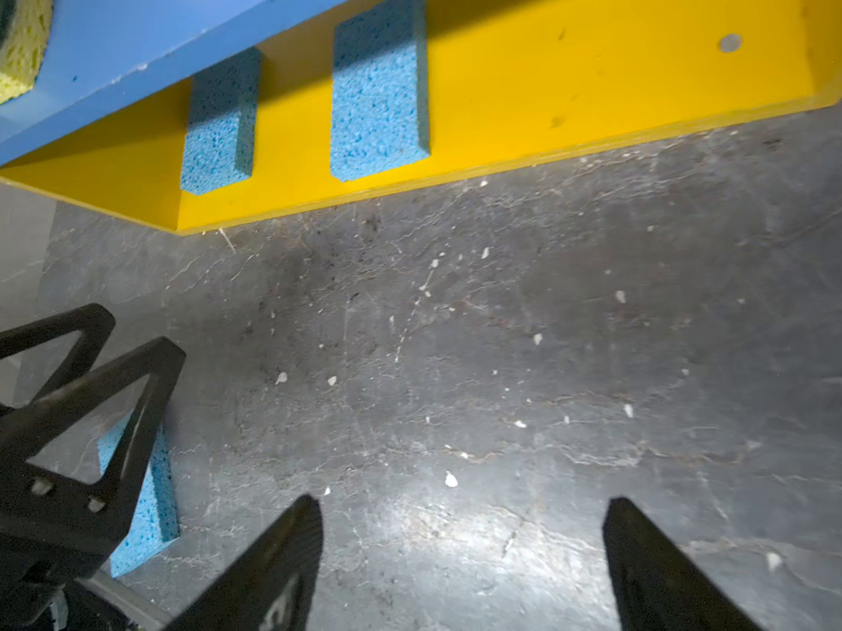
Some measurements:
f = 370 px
Operator: I'd like the distance from the camera to the blue sponge located at [379, 134]. I need it in cm.
Robot: 26 cm
Operator: In the real world, how long is the blue sponge located at [379, 134] in cm?
Robot: 12 cm
Operator: Kindly provide the distance between the blue sponge located at [379, 134] and the light-blue sponge located at [155, 522]. I need it in cm.
Robot: 35 cm
